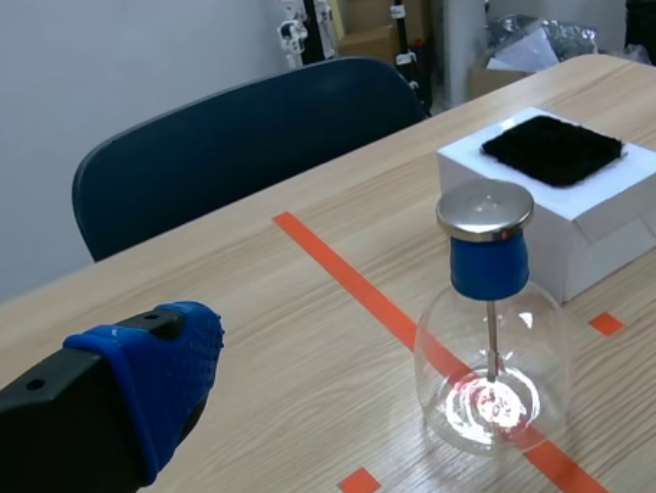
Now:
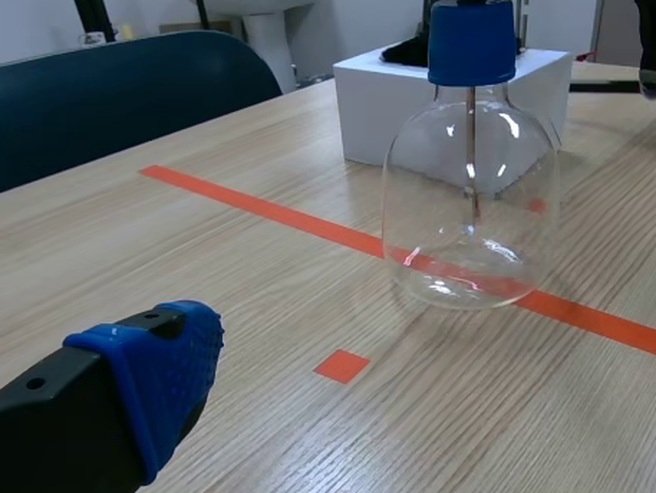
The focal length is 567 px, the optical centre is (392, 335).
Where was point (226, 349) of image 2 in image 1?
[283, 445]
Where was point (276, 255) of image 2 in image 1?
[349, 346]
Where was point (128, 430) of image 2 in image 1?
on the gripper
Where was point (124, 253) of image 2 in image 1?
[240, 320]
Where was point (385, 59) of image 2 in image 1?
[484, 151]
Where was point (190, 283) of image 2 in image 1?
[276, 367]
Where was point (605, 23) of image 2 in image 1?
out of view
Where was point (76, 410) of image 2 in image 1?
on the gripper
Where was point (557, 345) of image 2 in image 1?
out of view
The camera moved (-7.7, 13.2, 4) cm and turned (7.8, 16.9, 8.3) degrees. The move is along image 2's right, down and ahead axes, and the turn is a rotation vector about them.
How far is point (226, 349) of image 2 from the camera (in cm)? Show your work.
In image 1: (283, 445)
Lens distortion: small
Corrected for the turn = (283, 445) rotated by (-7.8, -16.9, -8.3) degrees = (112, 575)
Parallax in y = 575 − 349 = 226 px
Pixels from centre = 575 − 335 = 240 px
Depth = (focal length × move down − pixels from centre × move ahead) / parallax = (567 × 13.2 − 240 × 4) / 226 = (7484.4 − 960) / 226 = 6524.4 / 226 = 28.9 cm
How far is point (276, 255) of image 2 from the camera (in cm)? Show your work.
In image 1: (349, 346)
Lens distortion: small
Corrected for the turn = (349, 346) rotated by (-7.8, -16.9, -8.3) degrees = (178, 447)
Parallax in y = 447 − 255 = 192 px
Pixels from centre = 447 − 335 = 112 px
Depth = (focal length × move down − pixels from centre × move ahead) / parallax = (567 × 13.2 − 112 × 4) / 192 = (7484.4 − 448) / 192 = 7036.4 / 192 = 36.6 cm
